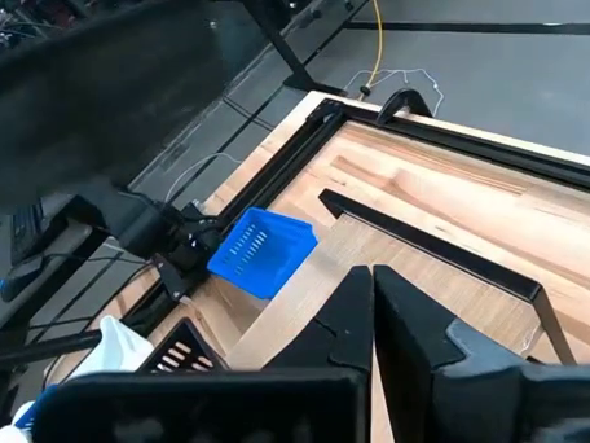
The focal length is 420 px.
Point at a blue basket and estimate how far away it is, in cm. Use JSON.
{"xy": [269, 242], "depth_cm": 66.6}
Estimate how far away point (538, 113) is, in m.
1.813
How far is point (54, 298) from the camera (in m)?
1.053
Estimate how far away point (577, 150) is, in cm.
159.6
